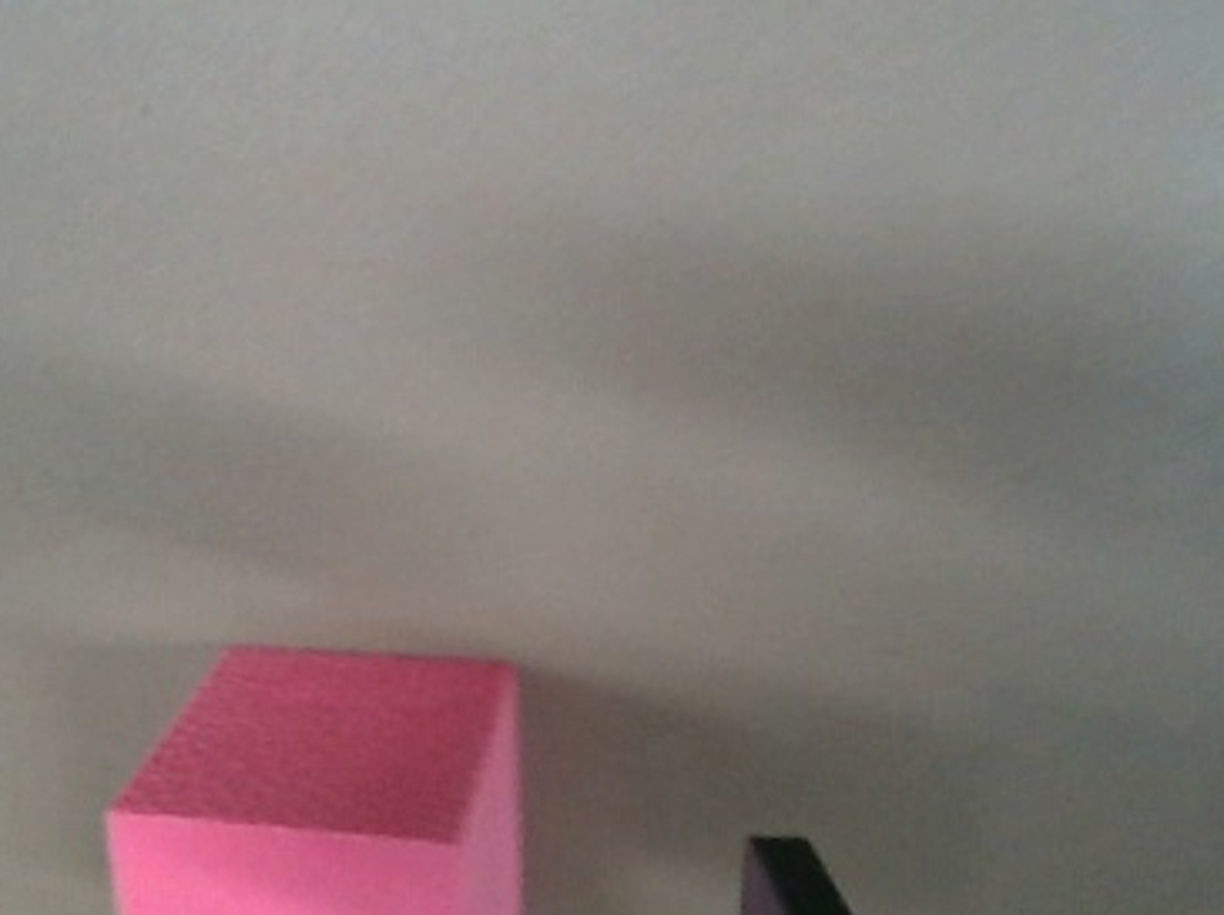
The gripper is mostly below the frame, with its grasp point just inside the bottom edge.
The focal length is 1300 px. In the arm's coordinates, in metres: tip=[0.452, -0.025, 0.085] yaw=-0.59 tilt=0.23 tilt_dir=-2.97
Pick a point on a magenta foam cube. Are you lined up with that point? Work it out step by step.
Magenta foam cube: at (316, 832)
Going straight down, the gripper lands at: (471, 610)
Offset right in the picture ≈ -0.017 m
Offset up in the picture ≈ -0.016 m
Picture right, in the arm's axes = (cos(yaw), sin(yaw)) = (cos(-0.59), sin(-0.59)) = (0.831, -0.556)
Picture up, in the arm's axes = (-sin(yaw), cos(yaw)) = (0.556, 0.831)
Move = offset right × picture right + offset up × picture up = -0.017 × (0.831, -0.556) + (-0.016) × (0.556, 0.831) = (-0.023, -0.004) m
New position = tip + move = (0.452, -0.025) + (-0.023, -0.004) = (0.429, -0.029) m
Length of the move = √((-0.023)² + (-0.004)²) = 0.023 m
Lined up (within 0.02 m)? 0.023 ≥ 0.02, so no
